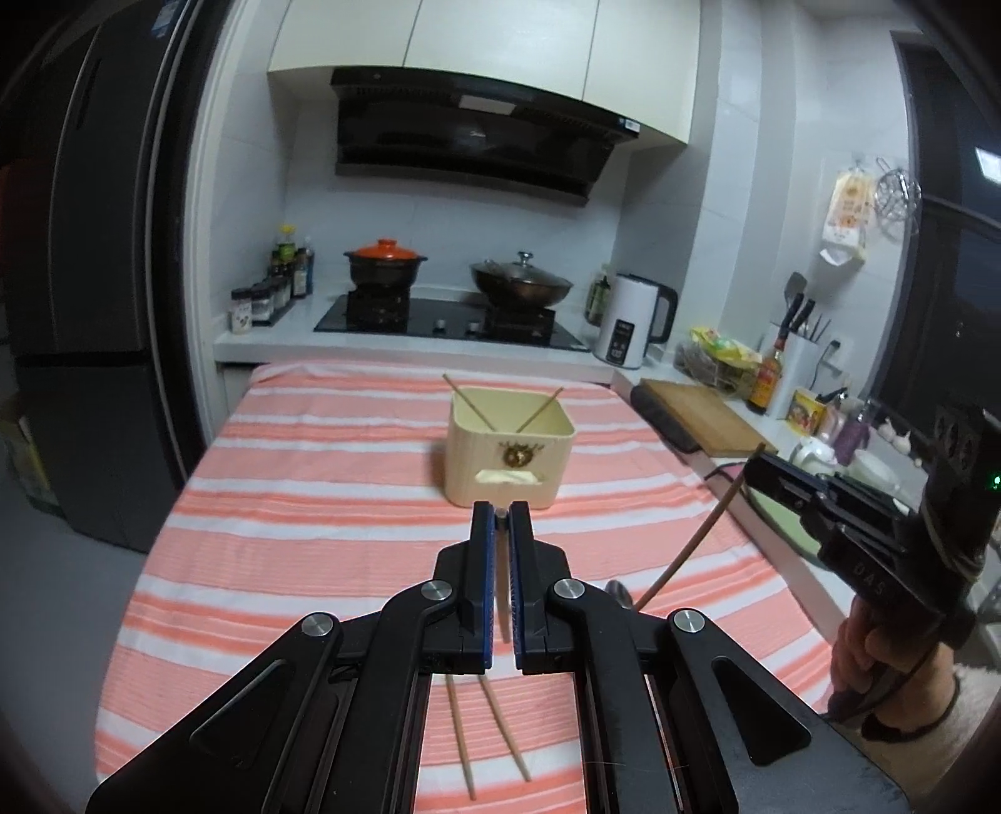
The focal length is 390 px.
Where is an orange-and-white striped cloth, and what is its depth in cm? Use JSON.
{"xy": [314, 504], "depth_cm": 42.8}
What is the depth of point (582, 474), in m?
0.582
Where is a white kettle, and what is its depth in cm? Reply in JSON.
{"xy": [627, 323], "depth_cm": 87.5}
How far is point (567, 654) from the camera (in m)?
0.064
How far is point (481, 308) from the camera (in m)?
1.199
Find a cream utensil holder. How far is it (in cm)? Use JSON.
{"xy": [505, 464], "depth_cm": 45.6}
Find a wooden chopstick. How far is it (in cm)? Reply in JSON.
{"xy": [738, 481], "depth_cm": 18.2}
